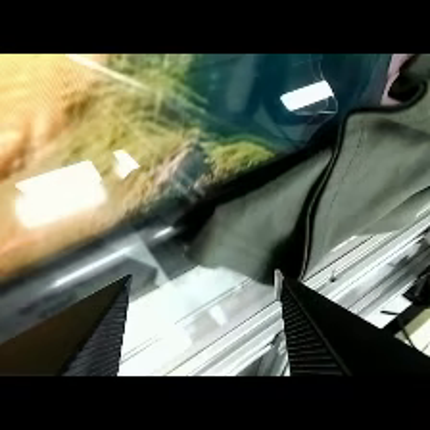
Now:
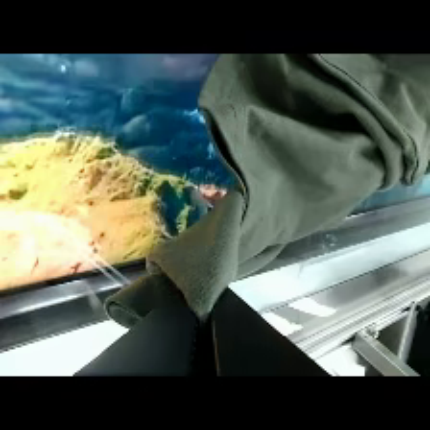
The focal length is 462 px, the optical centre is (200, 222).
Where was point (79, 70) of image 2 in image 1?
out of view
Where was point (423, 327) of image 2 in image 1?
out of view
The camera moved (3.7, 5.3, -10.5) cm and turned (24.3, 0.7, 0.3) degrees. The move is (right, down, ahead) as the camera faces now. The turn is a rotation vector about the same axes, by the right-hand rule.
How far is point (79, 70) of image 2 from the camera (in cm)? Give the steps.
Match in image 1: out of view, so can't triangulate
Depth: about 22.8 cm
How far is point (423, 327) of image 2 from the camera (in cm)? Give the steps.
Match in image 1: out of view, so can't triangulate
Depth: about 60.2 cm
